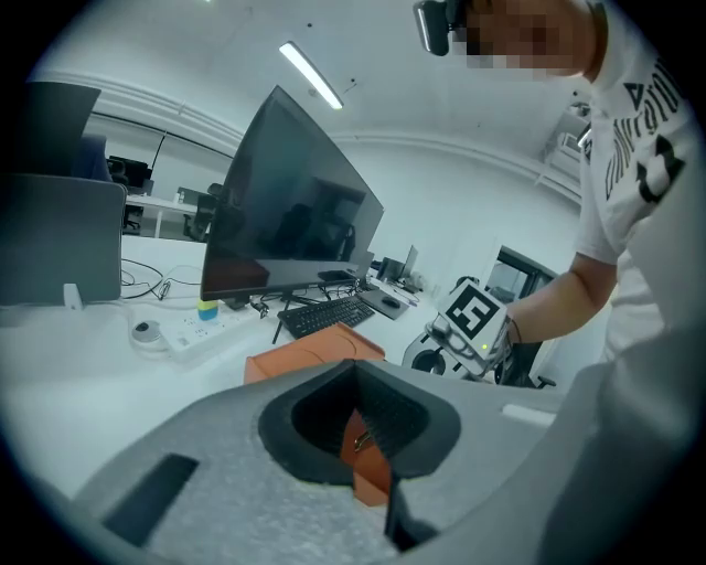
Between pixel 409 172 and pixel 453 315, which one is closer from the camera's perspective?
pixel 453 315

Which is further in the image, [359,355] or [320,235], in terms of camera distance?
[320,235]

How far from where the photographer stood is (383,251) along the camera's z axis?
260.7cm

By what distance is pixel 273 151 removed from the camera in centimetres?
21.6

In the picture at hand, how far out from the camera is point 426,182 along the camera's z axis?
2259mm

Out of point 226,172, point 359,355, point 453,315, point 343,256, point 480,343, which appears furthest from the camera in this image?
point 226,172

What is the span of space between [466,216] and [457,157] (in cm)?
102.5

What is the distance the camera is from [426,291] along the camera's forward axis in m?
2.254

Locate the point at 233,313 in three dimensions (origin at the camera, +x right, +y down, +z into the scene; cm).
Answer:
(-28.9, 7.9, 34.3)

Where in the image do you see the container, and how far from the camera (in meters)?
[313,359], 0.272 meters

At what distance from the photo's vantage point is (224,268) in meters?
0.247

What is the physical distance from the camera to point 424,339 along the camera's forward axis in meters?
0.237

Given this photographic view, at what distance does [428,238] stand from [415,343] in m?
2.374

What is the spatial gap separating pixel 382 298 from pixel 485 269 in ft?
6.114

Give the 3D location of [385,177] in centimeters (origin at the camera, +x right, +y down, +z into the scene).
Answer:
(52.6, -176.6, 254.8)

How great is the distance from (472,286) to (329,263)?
0.434 m

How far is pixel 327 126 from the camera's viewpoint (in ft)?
9.220

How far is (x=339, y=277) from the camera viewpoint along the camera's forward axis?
26.33 inches
